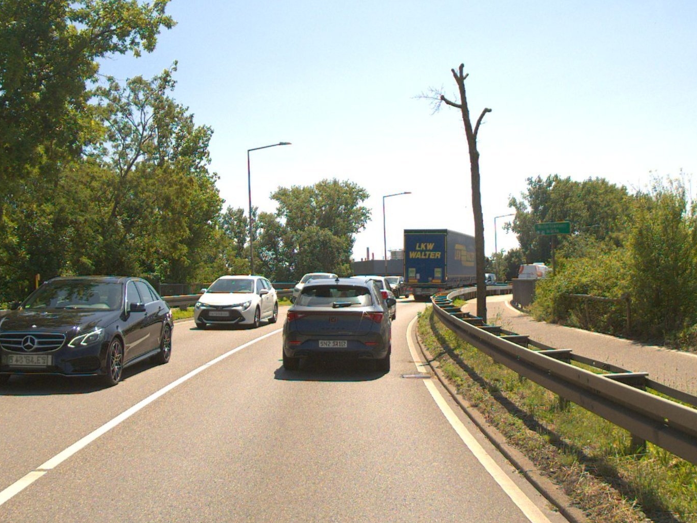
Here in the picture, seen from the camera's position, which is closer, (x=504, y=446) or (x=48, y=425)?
(x=504, y=446)

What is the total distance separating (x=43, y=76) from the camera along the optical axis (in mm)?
17600

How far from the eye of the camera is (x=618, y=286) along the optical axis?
17.1 m

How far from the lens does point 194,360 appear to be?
48.0ft

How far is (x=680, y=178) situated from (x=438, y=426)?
9.09m

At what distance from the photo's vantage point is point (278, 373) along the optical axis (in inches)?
503

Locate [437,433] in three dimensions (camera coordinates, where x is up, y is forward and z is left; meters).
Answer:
(-1.58, 7.99, -0.86)

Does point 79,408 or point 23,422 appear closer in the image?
point 23,422

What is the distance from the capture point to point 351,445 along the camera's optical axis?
24.5 ft

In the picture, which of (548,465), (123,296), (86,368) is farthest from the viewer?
(123,296)

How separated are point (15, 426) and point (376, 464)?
3.84 metres

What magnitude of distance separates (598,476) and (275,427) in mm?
3591

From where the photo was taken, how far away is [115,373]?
11.6 m

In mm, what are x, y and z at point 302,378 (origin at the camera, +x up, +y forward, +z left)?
(-1648, 12200, 677)

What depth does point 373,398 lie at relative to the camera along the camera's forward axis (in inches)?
404

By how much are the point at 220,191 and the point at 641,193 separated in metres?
26.9

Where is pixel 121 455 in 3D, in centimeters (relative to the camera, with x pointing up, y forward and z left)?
(-158, 703, 194)

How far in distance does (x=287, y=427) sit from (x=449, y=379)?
3876 millimetres

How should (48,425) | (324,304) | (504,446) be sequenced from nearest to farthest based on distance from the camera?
(504,446) < (48,425) < (324,304)

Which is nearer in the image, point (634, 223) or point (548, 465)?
point (548, 465)

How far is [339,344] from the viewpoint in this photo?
12.3m

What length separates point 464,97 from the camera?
17.2 meters

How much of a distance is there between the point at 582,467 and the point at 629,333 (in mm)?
11023
